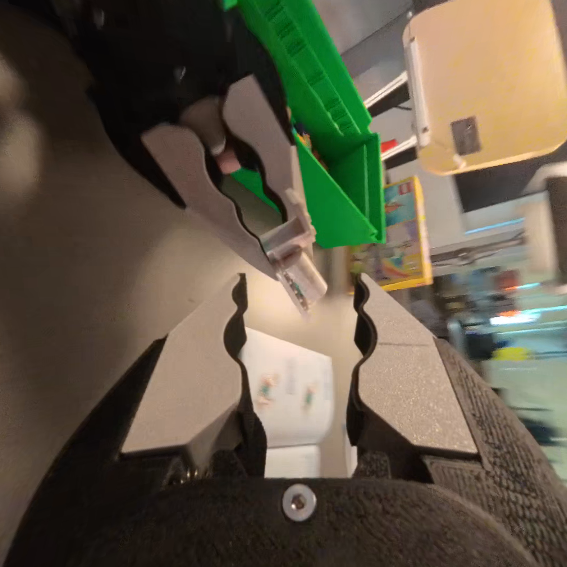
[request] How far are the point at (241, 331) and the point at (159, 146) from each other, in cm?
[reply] 11.1 centimetres
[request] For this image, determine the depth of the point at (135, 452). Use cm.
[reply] 6.2 centimetres
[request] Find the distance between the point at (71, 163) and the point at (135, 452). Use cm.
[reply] 22.6 centimetres
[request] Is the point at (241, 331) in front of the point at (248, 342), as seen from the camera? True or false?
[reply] true
